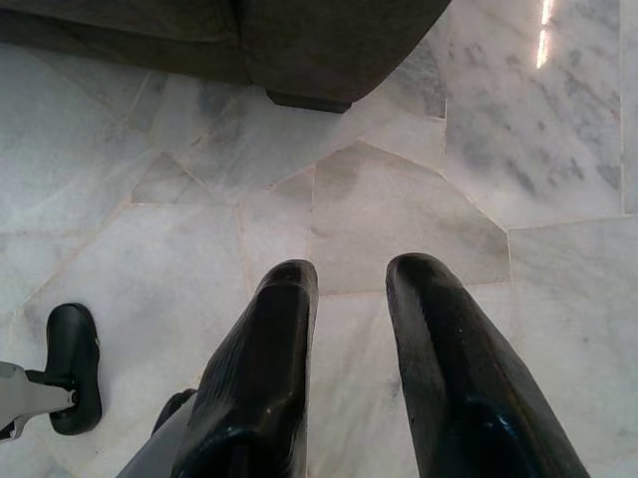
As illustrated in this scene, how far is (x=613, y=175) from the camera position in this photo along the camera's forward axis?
2.361 ft

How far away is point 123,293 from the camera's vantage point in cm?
64.0

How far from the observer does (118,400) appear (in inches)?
24.53

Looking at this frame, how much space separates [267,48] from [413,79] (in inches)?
13.49

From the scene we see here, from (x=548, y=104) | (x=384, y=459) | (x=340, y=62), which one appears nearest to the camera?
(x=340, y=62)

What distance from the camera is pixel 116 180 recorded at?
2.168 feet

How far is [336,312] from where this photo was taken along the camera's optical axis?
25.76 inches

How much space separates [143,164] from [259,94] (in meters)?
0.227

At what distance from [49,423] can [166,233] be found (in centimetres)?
33.7

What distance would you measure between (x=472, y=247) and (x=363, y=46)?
1.312 ft

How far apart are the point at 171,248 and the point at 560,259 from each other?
65.4 cm

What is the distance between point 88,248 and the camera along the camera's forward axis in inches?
25.43

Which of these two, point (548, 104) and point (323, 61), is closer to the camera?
point (323, 61)

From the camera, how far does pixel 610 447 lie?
66.4cm

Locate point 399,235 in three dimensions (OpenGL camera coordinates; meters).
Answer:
(0.134, -0.005, -0.678)

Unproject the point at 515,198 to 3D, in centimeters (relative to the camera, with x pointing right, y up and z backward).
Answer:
(34.2, 5.9, -70.1)

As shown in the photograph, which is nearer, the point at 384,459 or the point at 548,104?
the point at 384,459

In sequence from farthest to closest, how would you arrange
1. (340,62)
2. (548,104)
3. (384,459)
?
(548,104) → (384,459) → (340,62)

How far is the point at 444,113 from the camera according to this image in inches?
27.96

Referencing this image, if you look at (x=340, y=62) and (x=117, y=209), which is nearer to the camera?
(x=340, y=62)

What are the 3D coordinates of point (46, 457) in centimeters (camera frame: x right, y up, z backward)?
(-41.1, -34.0, -61.1)

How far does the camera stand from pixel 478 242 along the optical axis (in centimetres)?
68.7

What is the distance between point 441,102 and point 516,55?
0.174m
